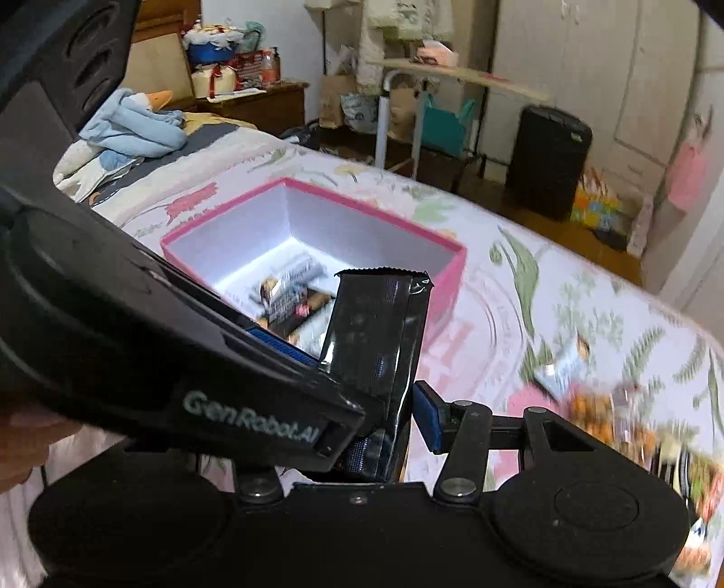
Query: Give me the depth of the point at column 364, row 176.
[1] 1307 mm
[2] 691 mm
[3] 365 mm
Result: [2] 691 mm
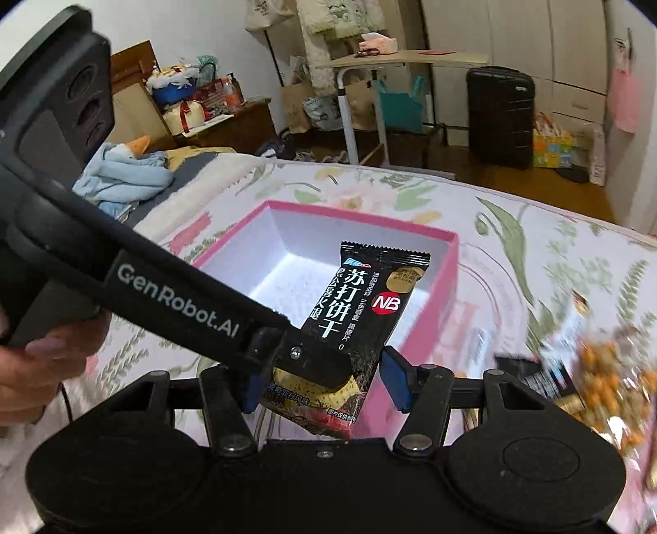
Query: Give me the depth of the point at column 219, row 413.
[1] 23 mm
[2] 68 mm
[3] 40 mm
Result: [2] 68 mm
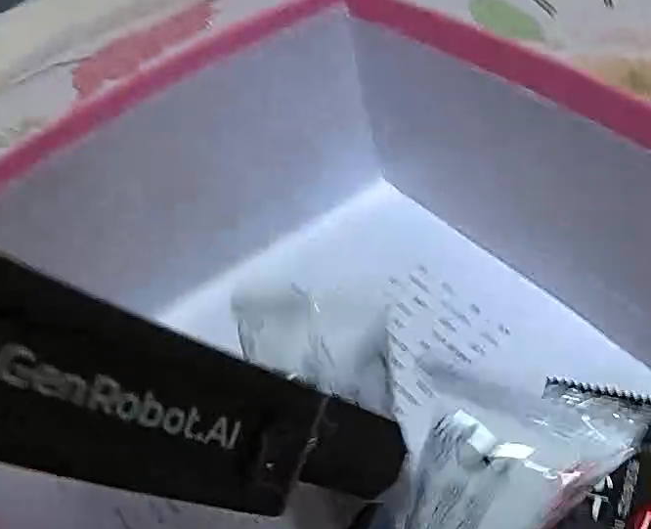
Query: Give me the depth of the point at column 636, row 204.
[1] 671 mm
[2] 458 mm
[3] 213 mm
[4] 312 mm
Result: [3] 213 mm
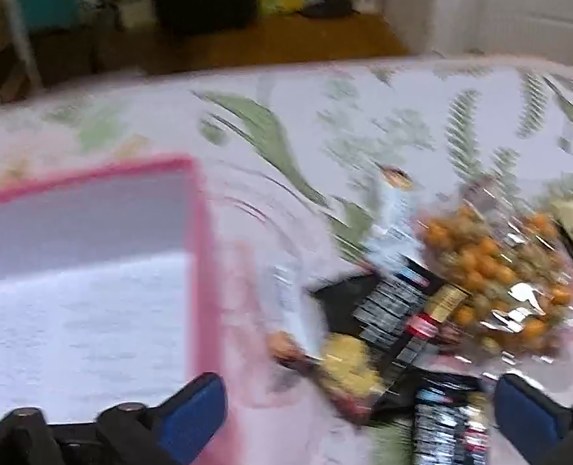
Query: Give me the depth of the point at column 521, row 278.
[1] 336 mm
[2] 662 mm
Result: [1] 336 mm
